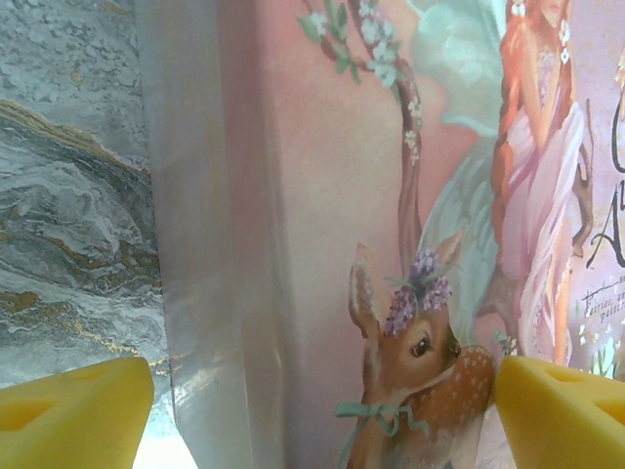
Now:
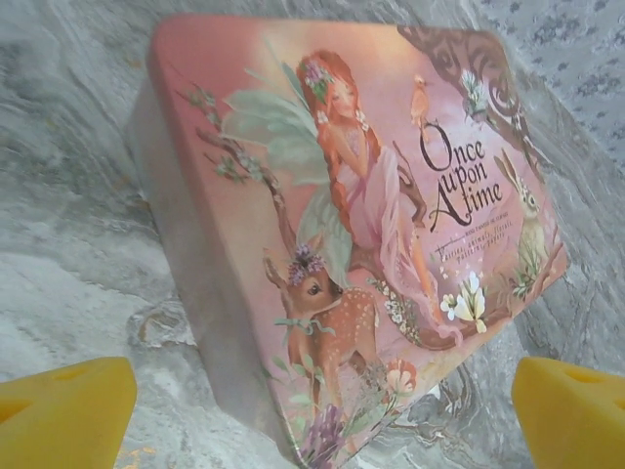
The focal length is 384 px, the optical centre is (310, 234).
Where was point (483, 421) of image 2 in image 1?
hidden
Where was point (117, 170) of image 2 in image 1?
out of view
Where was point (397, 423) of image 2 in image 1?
hidden
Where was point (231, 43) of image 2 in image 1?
out of view
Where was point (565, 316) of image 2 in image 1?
hidden
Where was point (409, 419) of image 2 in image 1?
hidden
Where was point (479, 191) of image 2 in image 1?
out of view
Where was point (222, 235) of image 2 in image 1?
moved
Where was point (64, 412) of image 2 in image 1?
on the gripper
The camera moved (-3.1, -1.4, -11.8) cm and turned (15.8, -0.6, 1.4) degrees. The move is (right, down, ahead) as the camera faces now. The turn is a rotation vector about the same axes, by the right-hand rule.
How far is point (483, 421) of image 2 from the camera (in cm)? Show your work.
Same point in image 1: hidden, so can't triangulate
Depth ≈ 33.4 cm
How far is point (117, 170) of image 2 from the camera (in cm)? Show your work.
Same point in image 1: out of view, so can't triangulate
Depth ≈ 19.4 cm
